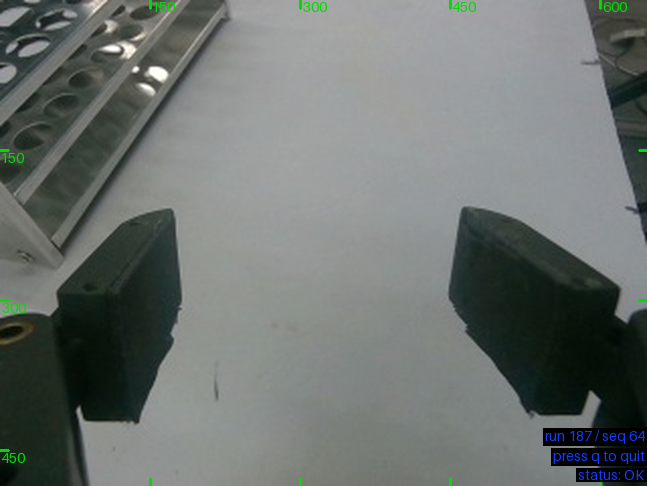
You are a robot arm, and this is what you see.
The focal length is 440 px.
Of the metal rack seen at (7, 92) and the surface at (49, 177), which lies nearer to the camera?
The metal rack seen at (7, 92).
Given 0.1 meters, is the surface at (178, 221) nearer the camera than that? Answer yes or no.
no
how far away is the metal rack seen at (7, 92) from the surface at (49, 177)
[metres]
It's about 0.06 meters.
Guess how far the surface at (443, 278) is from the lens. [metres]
The depth is 0.19 meters.
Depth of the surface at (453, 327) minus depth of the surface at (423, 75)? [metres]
Roughly -0.11 meters.
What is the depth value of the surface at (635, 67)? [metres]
Approximately 1.44 meters.
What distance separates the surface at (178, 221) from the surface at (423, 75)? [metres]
About 0.18 meters apart.
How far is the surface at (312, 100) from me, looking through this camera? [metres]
0.27 meters.
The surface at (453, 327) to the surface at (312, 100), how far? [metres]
Approximately 0.16 meters.
